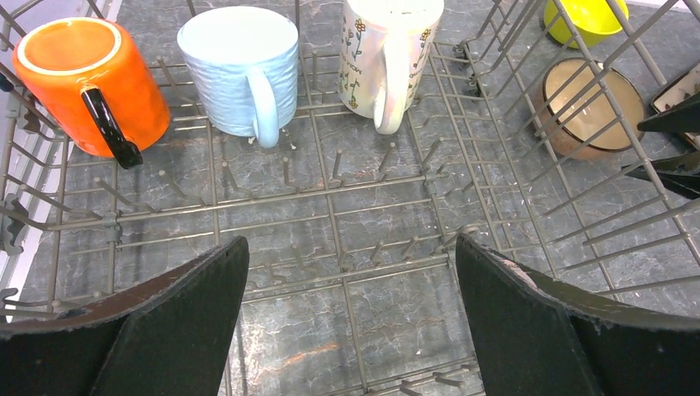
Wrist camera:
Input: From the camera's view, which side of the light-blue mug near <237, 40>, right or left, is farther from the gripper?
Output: left
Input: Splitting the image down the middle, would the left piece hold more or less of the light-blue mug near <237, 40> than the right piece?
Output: more
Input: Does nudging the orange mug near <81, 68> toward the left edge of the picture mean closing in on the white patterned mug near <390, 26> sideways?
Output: no
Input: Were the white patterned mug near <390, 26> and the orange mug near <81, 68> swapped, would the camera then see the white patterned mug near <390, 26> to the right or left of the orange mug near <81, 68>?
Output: left
